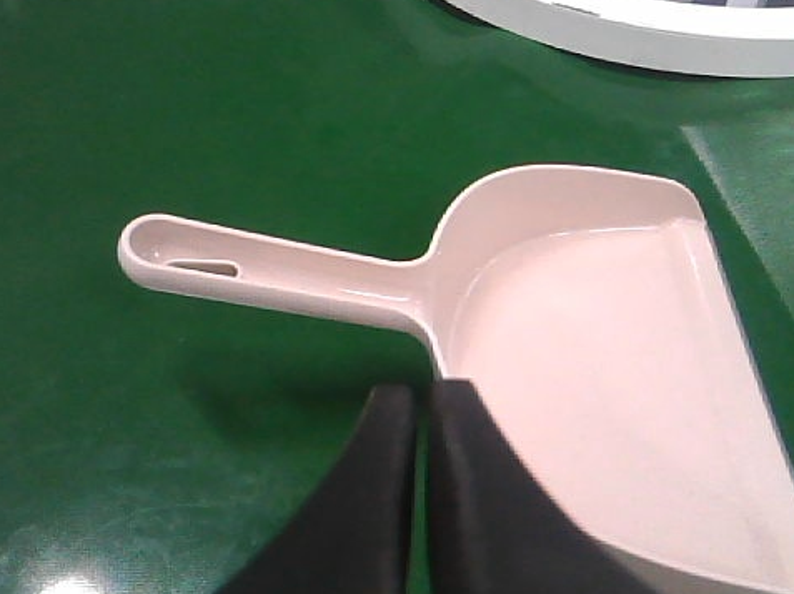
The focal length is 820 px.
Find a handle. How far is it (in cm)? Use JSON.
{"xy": [167, 252], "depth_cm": 32.4}
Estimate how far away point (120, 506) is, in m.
0.342
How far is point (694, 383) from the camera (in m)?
0.395
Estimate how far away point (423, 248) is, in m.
0.454
